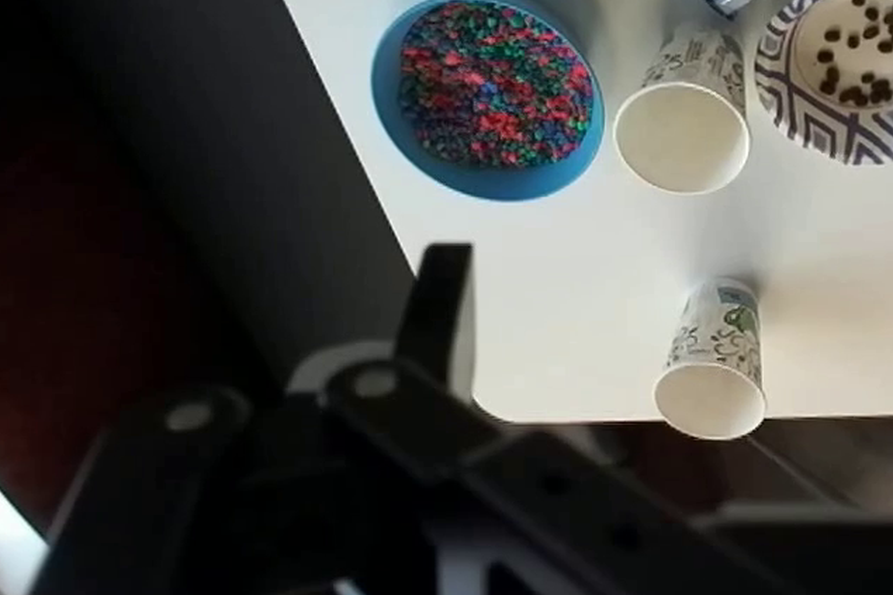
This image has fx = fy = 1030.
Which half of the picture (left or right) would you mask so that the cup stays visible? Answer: left
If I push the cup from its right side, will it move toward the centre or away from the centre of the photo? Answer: toward the centre
